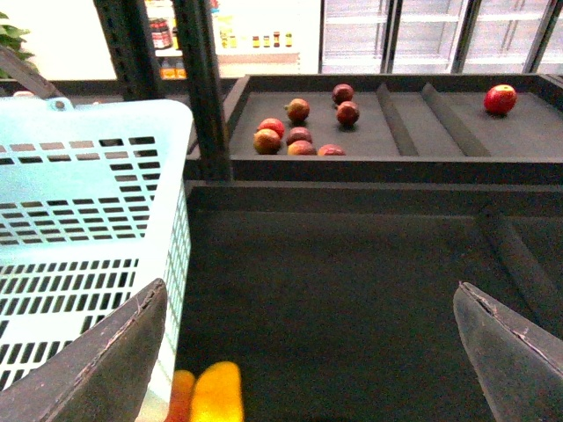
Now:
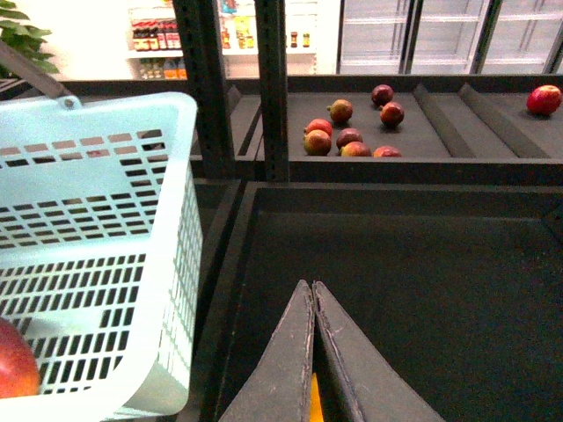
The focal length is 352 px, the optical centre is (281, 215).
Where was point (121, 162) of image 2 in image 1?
[111, 166]
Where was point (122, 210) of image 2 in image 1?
[109, 214]
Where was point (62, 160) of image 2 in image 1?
[49, 161]
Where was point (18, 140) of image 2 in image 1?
[4, 139]
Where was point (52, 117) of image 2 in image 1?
[41, 118]
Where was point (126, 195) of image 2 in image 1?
[114, 199]
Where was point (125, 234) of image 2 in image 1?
[111, 237]
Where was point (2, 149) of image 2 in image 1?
out of view
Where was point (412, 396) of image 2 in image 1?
on the gripper
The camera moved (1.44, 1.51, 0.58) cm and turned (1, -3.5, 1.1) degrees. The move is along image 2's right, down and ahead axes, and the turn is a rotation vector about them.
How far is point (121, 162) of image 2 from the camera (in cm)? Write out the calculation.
Same point in image 1: (111, 166)
Lens distortion: small
Corrected for the turn = (111, 166) rotated by (-1, 3.5, -1.1) degrees = (136, 176)
Parallax in x = 136 − 121 = 15 px
Pixels from centre = 136 − 281 = -145 px
Depth = (focal length × move right − pixels from centre × move ahead) ÷ parallax = (352 × 1.44 − (-145) × 0.58) ÷ 15 = (506.88 − (-84.1)) ÷ 15 = 590.98 ÷ 15 = 39.4 cm
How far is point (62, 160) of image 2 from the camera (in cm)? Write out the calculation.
Same point in image 1: (49, 161)
Lens distortion: small
Corrected for the turn = (49, 161) rotated by (-1, 3.5, -1.1) degrees = (78, 173)
Parallax in x = 78 − 62 = 16 px
Pixels from centre = 78 − 281 = -203 px
Depth = (focal length × move right − pixels from centre × move ahead) ÷ parallax = (352 × 1.44 − (-203) × 0.58) ÷ 16 = (506.88 − (-117.74)) ÷ 16 = 624.62 ÷ 16 = 39.0 cm
